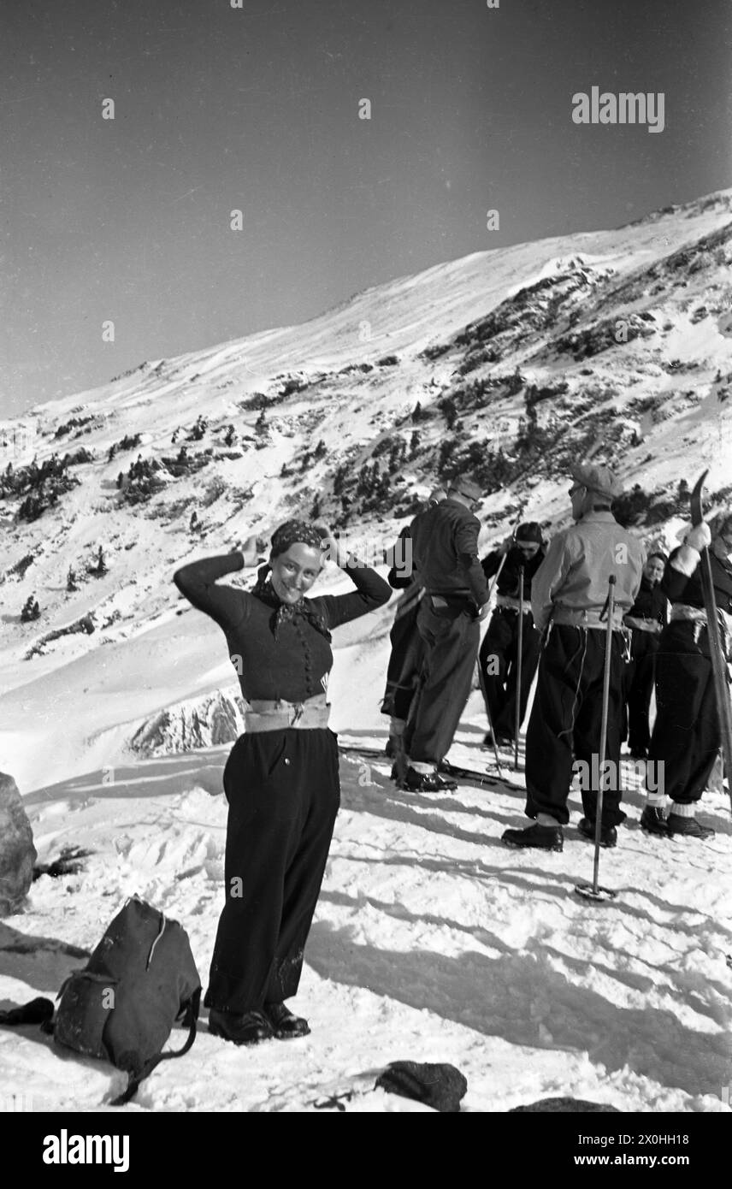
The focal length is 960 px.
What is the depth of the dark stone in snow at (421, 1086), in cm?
286.5
